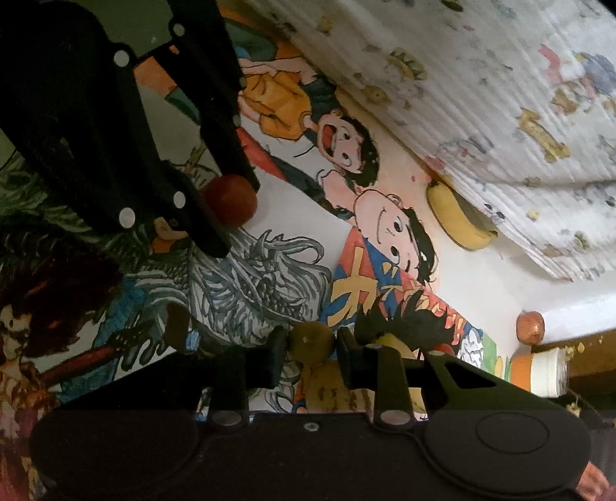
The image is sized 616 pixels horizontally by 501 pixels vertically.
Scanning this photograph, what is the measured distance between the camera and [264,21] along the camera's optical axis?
21.2cm

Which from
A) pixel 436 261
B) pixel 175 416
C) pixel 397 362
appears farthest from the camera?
pixel 436 261

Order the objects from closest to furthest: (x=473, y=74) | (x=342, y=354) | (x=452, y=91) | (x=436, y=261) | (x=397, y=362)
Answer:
(x=397, y=362) → (x=342, y=354) → (x=473, y=74) → (x=452, y=91) → (x=436, y=261)

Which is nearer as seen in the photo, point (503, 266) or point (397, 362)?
point (397, 362)

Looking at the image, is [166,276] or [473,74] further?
[473,74]

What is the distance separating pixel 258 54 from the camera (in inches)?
8.15

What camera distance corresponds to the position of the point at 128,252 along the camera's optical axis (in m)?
0.13

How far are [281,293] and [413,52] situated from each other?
8.48 inches

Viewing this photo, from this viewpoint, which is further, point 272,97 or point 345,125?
point 345,125

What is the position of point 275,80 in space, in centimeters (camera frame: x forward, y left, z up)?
(21.2, 3.1, 16.0)

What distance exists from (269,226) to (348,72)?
163 mm

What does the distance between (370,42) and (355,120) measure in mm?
89

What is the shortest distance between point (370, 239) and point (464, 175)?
0.14 meters

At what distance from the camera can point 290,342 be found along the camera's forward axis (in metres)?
0.15

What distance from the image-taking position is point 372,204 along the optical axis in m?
0.25

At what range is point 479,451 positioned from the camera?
3.8 centimetres

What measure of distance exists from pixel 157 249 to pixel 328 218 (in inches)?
4.73

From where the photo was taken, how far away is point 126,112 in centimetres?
7.0

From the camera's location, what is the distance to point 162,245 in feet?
0.46

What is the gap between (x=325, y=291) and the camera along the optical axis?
0.638 feet

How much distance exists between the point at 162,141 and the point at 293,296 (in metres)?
0.13

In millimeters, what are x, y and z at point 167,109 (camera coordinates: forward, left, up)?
(153, 95, 103)

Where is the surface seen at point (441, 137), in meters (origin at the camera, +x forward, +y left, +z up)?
(0.239, -0.126, 0.124)
